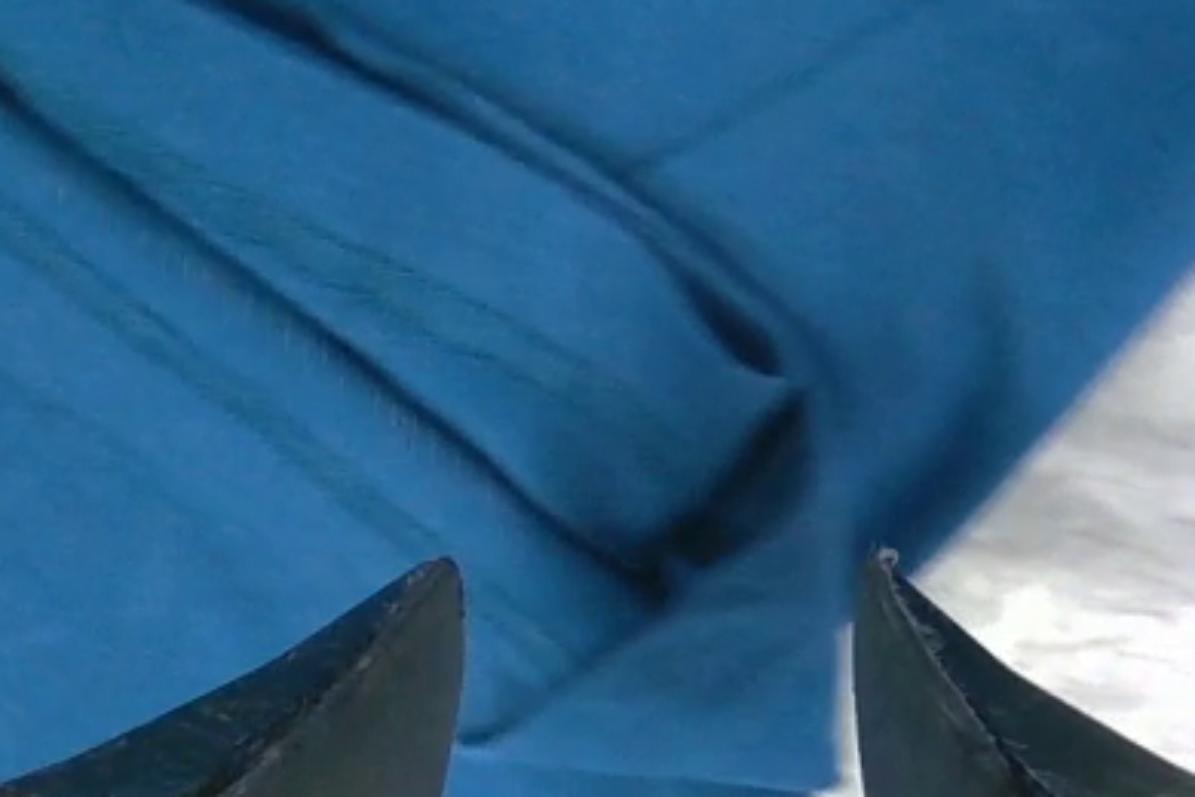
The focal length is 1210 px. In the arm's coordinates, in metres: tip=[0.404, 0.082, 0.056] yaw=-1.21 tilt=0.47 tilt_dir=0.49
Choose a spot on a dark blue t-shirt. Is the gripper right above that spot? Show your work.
Dark blue t-shirt: pixel (461, 84)
Spot straight below the gripper: (667, 524)
Error right in the picture ≈ -0.024 m
Error up in the picture ≈ 0.058 m
Picture right, in the arm's axes = (cos(yaw), sin(yaw)) = (cos(-1.21), sin(-1.21)) = (0.353, -0.936)
Picture up, in the arm's axes = (-sin(yaw), cos(yaw)) = (0.936, 0.353)
Move = error right * picture right + error up * picture up = -0.024 * (0.353, -0.936) + 0.058 * (0.936, 0.353) = (0.046, 0.043) m
Goal = tip + move = (0.404, 0.082) + (0.046, 0.043) = (0.450, 0.125) m
Distance to move = sqrt(0.046^2 + 0.043^2) = 0.063 m
Lined up (within 0.02 m)? 0.063 >= 0.02, so no
